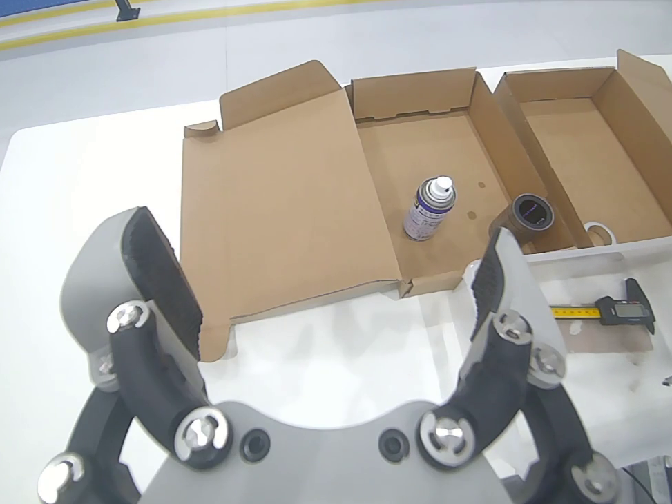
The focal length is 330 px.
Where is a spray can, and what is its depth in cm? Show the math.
Position in the image: (427, 210)
Edges: (416, 197), (444, 218)
Size in pixels = sqrt((444 - 416)^2 + (218 - 197)^2) = 35 px
Actual size ≈ 4.2 cm
Distance from the camera = focal length * actual size / size in pixels = 330 * 4.2 / 35 = 39.6 cm
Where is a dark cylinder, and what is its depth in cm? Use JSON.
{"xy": [530, 217], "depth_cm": 41.1}
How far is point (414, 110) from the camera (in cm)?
54.9
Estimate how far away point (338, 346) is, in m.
0.391
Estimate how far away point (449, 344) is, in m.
0.392
